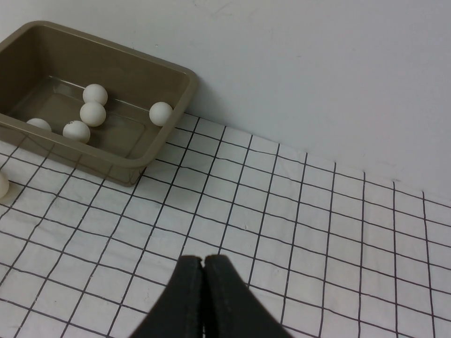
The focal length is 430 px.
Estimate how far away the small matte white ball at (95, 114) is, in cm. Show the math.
Physical size ≈ 4.0 cm
Endpoints: (80, 114), (105, 114)
Size in the image = 105 - 80 = 25 px
Distance from the camera = focal length * physical size / size in the image = 430 * 4.0 / 25 = 68.8 cm
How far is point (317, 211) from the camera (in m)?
0.639
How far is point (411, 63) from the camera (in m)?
0.549
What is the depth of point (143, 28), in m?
0.652
